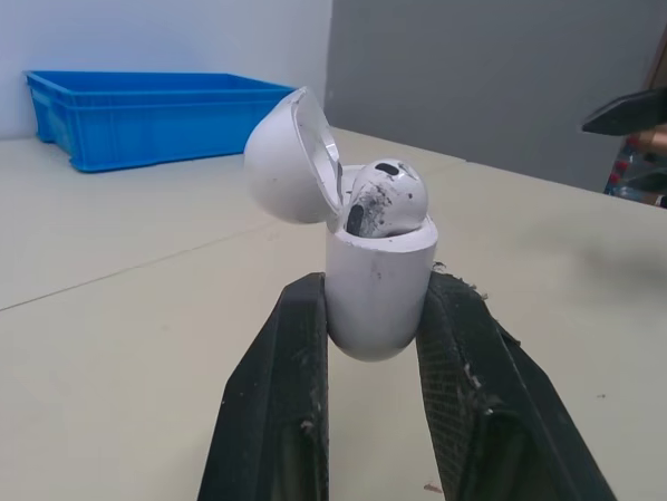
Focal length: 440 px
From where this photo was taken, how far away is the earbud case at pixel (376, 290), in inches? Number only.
2.9
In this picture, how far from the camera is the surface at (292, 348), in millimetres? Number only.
67
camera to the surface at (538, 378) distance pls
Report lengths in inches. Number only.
2.5
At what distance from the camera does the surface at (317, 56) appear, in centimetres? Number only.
92.6
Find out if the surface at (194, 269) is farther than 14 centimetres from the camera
Yes.
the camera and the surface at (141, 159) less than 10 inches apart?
No.
